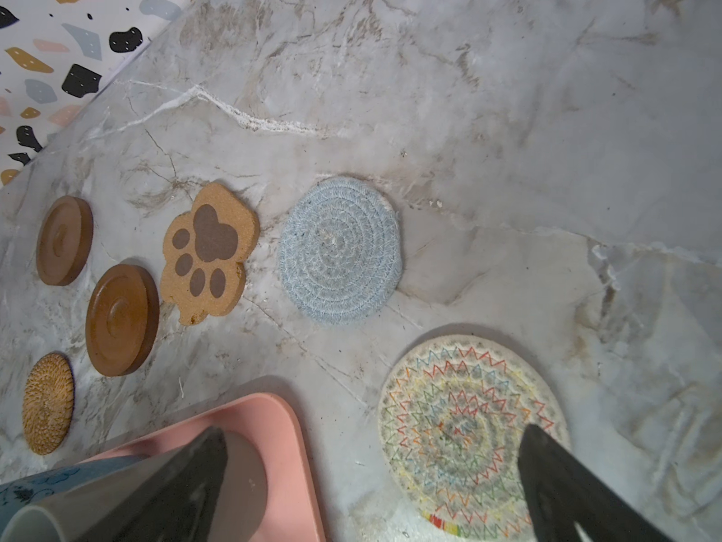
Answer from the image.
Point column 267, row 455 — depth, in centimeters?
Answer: Its depth is about 23.6 centimeters.
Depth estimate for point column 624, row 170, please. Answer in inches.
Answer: It's roughly 6.4 inches from the lens.
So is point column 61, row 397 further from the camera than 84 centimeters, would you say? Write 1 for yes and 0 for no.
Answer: 0
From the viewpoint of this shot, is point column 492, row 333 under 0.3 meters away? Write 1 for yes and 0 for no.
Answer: 1
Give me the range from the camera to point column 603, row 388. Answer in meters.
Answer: Somewhere near 0.155 meters.
